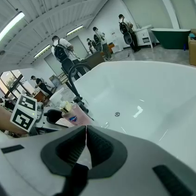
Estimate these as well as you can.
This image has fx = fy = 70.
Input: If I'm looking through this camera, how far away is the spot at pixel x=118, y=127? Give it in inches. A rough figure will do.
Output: about 30 in
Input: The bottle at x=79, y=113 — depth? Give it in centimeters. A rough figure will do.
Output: about 25 cm
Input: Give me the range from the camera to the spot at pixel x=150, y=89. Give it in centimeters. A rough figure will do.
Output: about 64 cm
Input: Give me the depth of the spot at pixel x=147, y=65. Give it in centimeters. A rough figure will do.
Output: about 54 cm
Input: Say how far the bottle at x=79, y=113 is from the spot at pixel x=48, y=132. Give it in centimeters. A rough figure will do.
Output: about 12 cm
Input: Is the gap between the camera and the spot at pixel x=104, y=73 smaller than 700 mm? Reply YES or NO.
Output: NO
